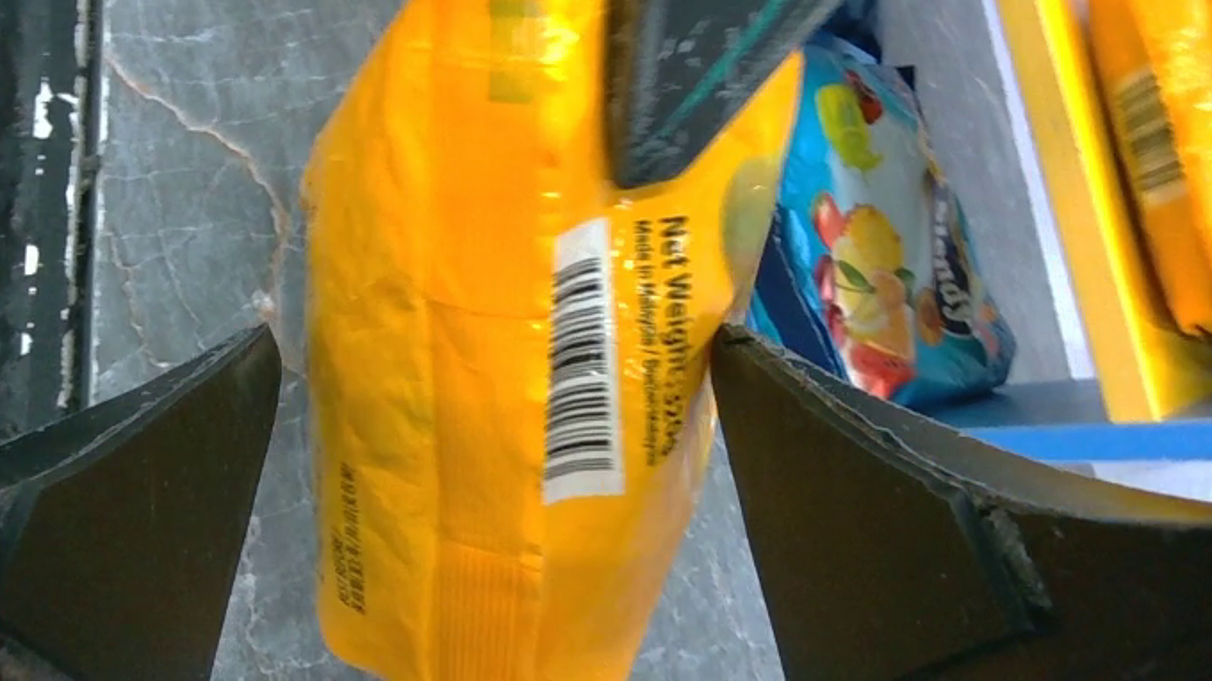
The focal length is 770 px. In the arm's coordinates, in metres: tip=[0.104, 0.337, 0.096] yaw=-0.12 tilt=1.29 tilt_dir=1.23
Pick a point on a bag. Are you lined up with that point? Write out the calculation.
Bag: pixel (528, 289)
Where the gripper would land if lowered straight down: (492, 342)
Error right in the image ≈ -0.021 m, ignoring height (the point only appears right of the landing spot because of the viewpoint)
Error up in the image ≈ -0.002 m
Image right, in the arm's axes = (cos(yaw), sin(yaw)) = (cos(-0.12), sin(-0.12)) = (0.993, -0.120)
Image up, in the arm's axes = (-sin(yaw), cos(yaw)) = (0.120, 0.993)
Move = error right × image right + error up × image up = -0.021 × (0.993, -0.120) + (-0.002) × (0.120, 0.993) = (-0.021, 0.001) m
Goal = tip + move = (0.104, 0.337) + (-0.021, 0.001) = (0.083, 0.338) m
Length of the move = √((-0.021)² + 0.001²) = 0.021 m
Lined up (within 0.02 m)? 0.021 ≥ 0.02, so no
